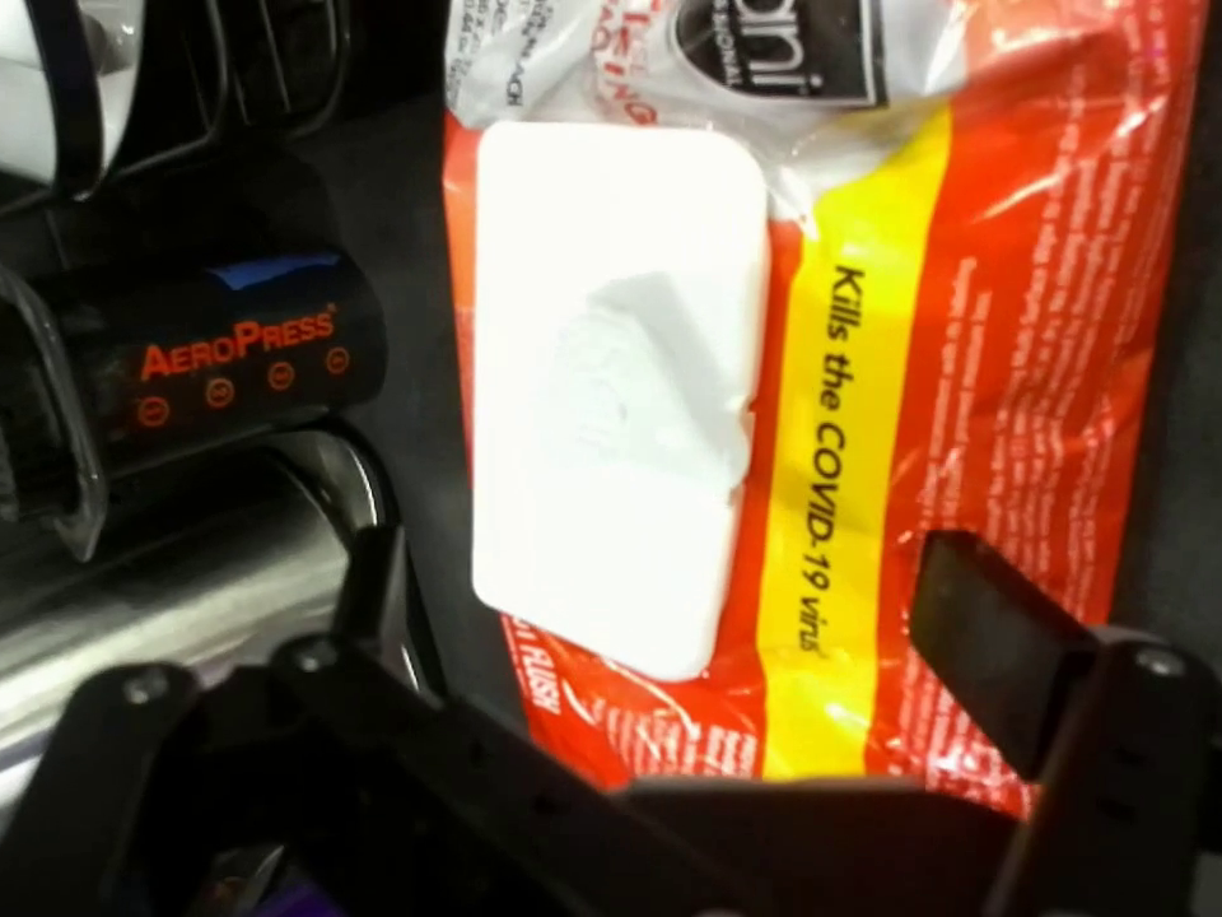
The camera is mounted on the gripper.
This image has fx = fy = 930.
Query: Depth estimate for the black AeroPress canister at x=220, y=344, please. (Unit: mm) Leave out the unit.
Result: 308
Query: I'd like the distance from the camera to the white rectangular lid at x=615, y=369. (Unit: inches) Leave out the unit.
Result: 6.9
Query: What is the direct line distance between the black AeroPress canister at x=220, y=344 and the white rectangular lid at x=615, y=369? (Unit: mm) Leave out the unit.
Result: 174
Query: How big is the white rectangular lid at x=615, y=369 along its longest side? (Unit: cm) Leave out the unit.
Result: 11.0
